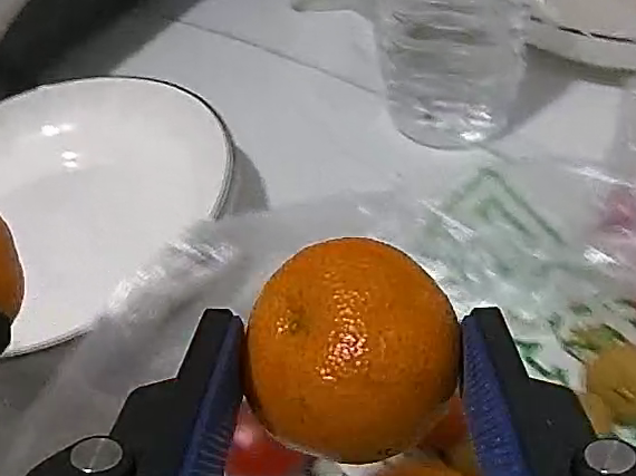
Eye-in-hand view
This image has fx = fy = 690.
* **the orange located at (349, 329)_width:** 3.6 centimetres
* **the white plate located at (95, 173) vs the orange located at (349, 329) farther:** the white plate
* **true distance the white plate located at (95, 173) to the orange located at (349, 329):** 23.8 centimetres
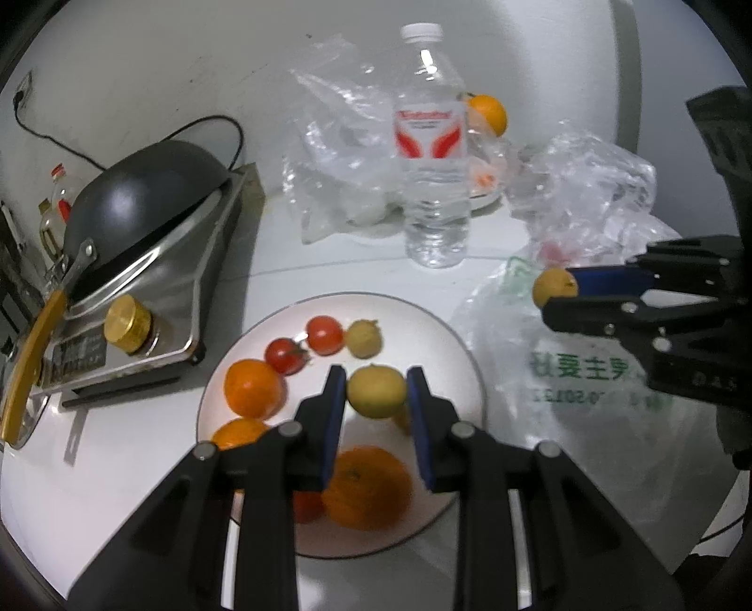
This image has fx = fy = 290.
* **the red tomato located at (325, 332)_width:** 2.5 centimetres
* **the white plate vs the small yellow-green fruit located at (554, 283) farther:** the white plate
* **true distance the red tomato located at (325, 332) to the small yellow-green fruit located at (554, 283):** 14.7 centimetres
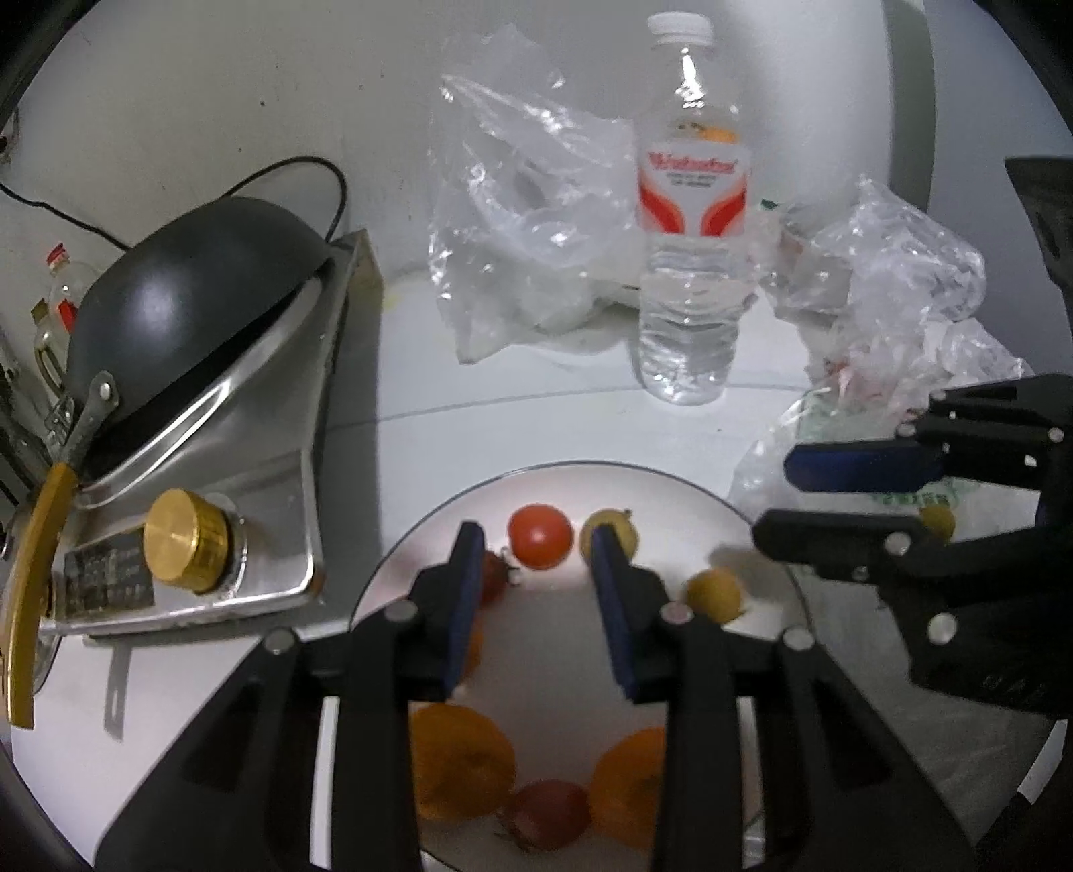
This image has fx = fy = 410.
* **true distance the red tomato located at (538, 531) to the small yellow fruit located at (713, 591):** 7.3 centimetres
